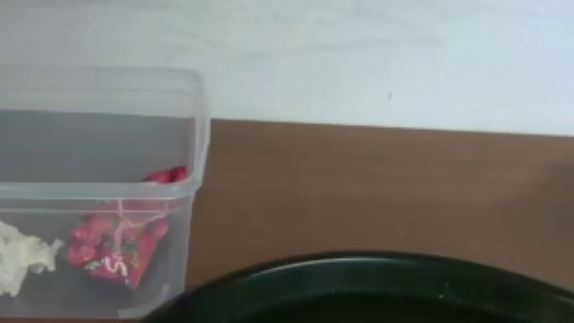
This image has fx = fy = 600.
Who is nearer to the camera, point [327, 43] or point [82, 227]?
point [82, 227]

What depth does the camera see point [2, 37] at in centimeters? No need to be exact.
58cm

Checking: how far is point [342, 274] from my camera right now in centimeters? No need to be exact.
38cm

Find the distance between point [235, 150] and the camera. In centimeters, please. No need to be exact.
56cm

